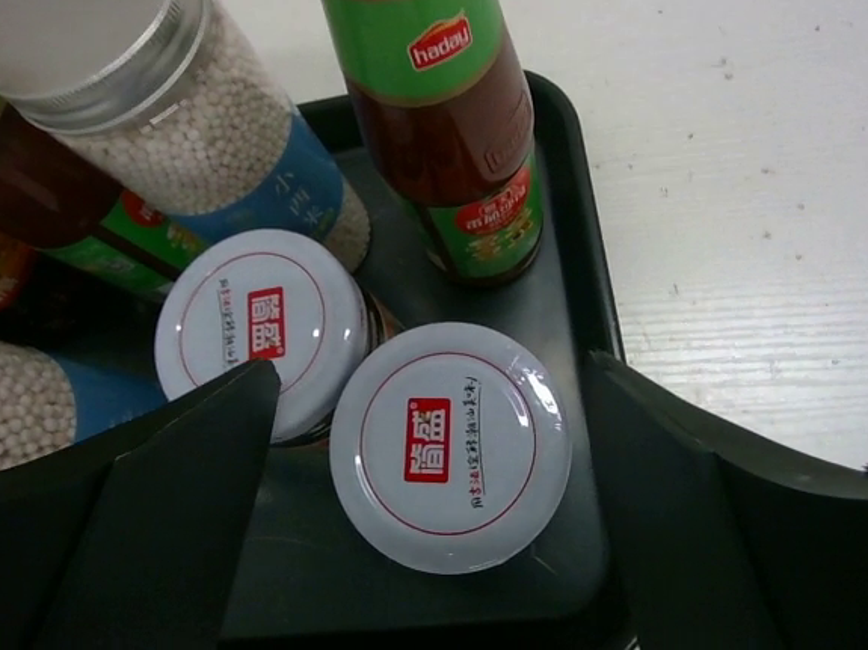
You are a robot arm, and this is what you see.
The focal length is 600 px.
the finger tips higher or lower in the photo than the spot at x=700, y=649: higher
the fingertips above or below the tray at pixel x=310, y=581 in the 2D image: above
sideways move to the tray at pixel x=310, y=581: 49 millimeters left
